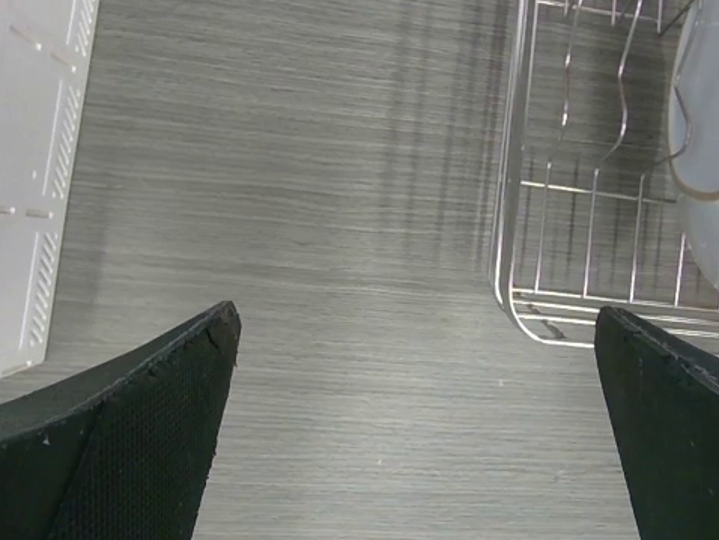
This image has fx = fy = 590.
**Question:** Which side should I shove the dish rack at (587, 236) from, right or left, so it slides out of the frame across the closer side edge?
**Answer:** left

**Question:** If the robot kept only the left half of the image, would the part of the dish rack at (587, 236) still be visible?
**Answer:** no

